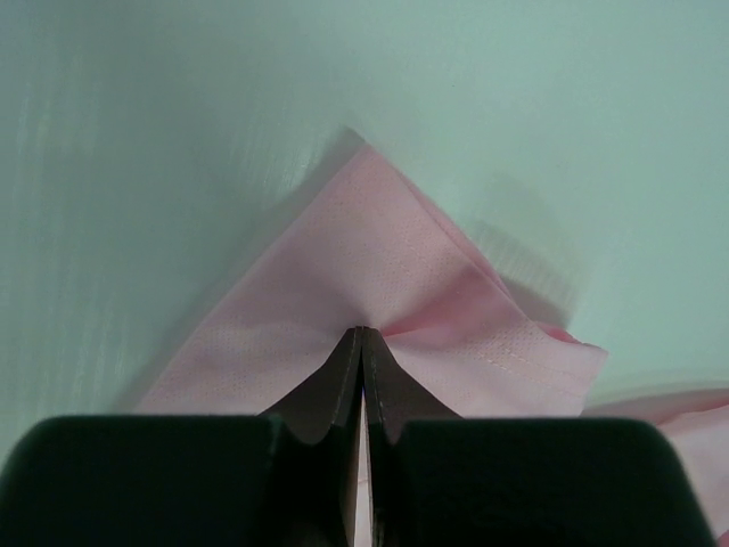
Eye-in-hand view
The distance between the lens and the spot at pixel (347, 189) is 0.128 meters.
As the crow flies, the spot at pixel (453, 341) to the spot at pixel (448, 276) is 0.026 meters.
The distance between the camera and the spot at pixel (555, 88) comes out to 0.134 meters.
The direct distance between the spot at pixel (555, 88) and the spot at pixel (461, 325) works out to 0.081 meters.
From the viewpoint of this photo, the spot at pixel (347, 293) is 0.140 meters away.
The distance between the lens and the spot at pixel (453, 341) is 0.160 meters.
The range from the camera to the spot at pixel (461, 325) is 0.158 meters.
